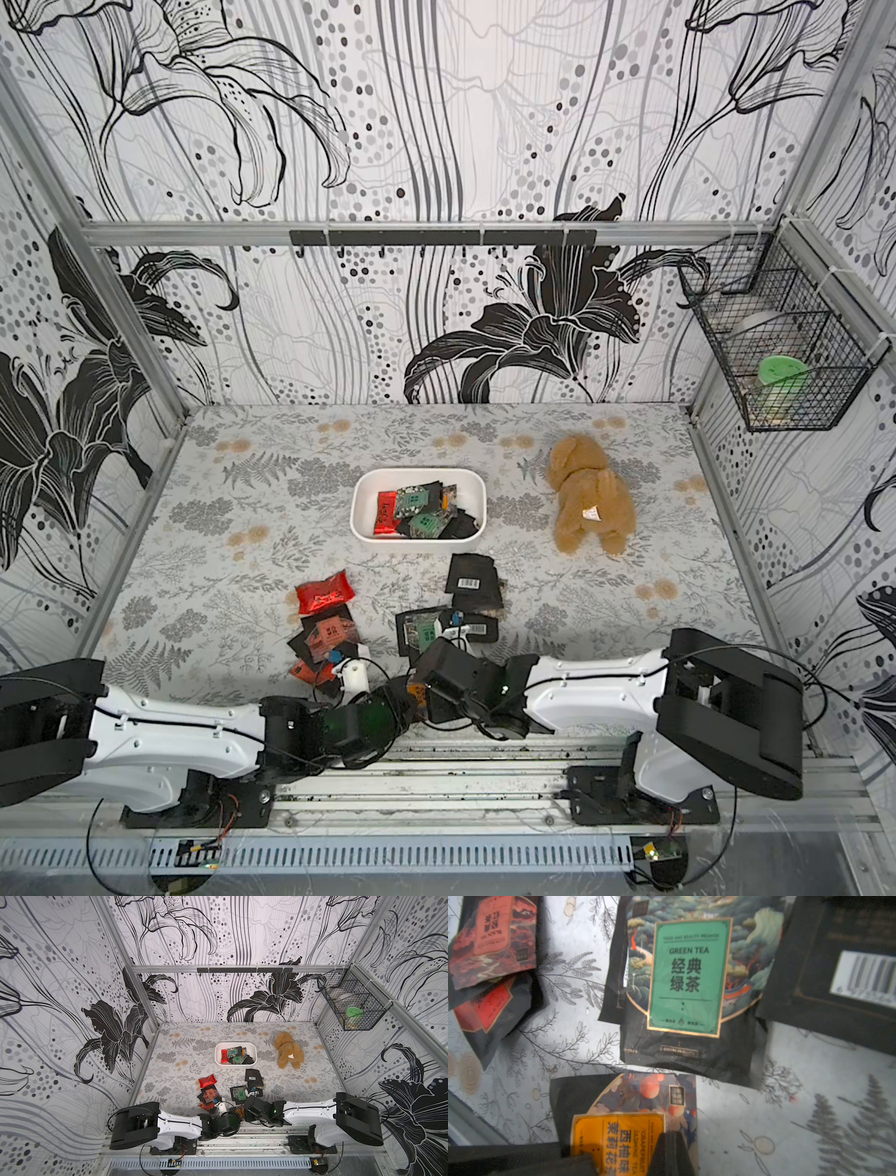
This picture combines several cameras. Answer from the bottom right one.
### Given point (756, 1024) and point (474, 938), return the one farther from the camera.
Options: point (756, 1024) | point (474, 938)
point (474, 938)

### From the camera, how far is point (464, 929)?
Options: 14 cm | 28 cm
14 cm

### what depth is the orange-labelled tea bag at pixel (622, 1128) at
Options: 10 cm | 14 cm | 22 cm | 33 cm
10 cm

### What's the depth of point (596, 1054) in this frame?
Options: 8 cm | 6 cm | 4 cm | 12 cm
12 cm

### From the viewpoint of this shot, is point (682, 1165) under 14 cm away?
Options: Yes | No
Yes

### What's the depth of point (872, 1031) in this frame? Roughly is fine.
6 cm

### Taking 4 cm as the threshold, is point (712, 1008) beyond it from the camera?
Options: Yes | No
Yes

